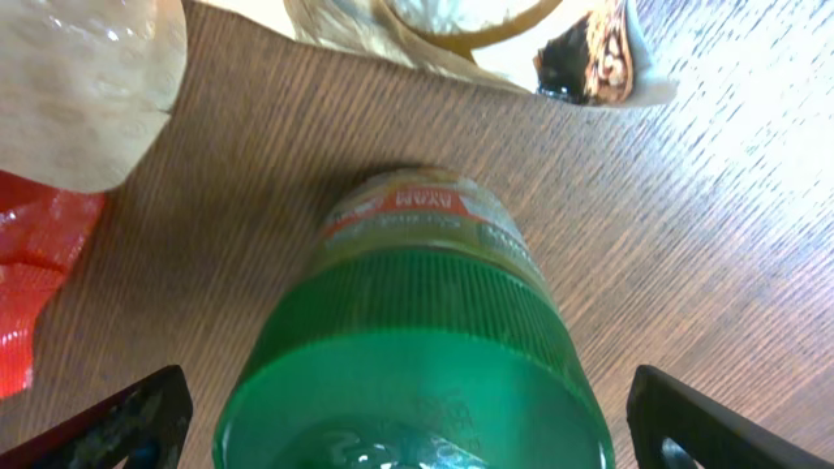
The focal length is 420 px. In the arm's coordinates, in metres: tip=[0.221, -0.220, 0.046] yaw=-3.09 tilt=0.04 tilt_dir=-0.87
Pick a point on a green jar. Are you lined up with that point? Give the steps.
Green jar: pixel (412, 373)
Spot straight below the gripper: (417, 270)
Gap right in the picture ≈ 0.001 m
Gap up in the picture ≈ 0.029 m, after correcting for the viewing angle (in raw pixels, the point is below the landing spot)
Picture right, in the arm's axes = (cos(yaw), sin(yaw)) = (cos(-3.09), sin(-3.09)) = (-0.999, -0.052)
Picture up, in the arm's axes = (-sin(yaw), cos(yaw)) = (0.052, -0.999)
Move = gap right × picture right + gap up × picture up = 0.001 × (-0.999, -0.052) + 0.029 × (0.052, -0.999) = (0.001, -0.029) m
New position = tip + move = (0.221, -0.220) + (0.001, -0.029) = (0.222, -0.249) m
Length of the move = √(0.001² + (-0.029)²) = 0.029 m
Lined up (within 0.02 m)? 0.029 ≥ 0.02, so no
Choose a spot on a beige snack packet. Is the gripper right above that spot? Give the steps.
Beige snack packet: pixel (560, 50)
Spot straight below the gripper: (417, 270)
Gap right in the picture ≈ 0.032 m
Gap up in the picture ≈ 0.070 m
Picture right, in the arm's axes = (cos(yaw), sin(yaw)) = (cos(-3.09), sin(-3.09)) = (-0.999, -0.052)
Picture up, in the arm's axes = (-sin(yaw), cos(yaw)) = (0.052, -0.999)
Move = gap right × picture right + gap up × picture up = 0.032 × (-0.999, -0.052) + 0.070 × (0.052, -0.999) = (-0.028, -0.072) m
New position = tip + move = (0.221, -0.220) + (-0.028, -0.072) = (0.193, -0.292) m
Length of the move = √((-0.028)² + (-0.072)²) = 0.077 m
Lined up (within 0.02 m)? 0.077 ≥ 0.02, so no
